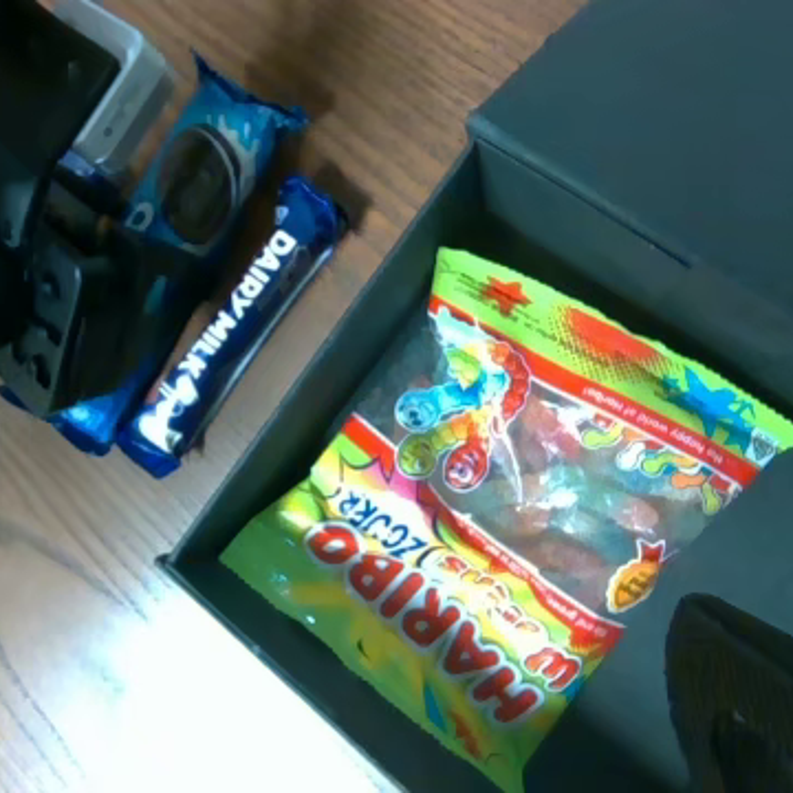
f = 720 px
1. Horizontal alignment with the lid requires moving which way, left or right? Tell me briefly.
Easy: right.
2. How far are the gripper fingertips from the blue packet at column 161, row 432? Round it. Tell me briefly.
0.23 meters away.
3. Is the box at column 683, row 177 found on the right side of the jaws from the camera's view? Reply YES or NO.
YES
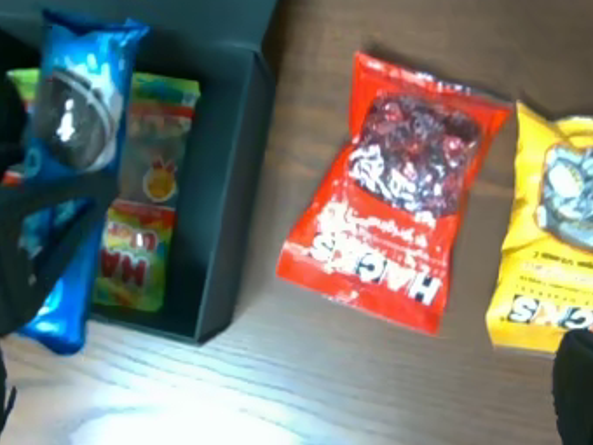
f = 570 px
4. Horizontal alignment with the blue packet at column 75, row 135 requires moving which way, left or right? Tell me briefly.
Easy: left.
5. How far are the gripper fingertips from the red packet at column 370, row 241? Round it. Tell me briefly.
0.29 meters away.
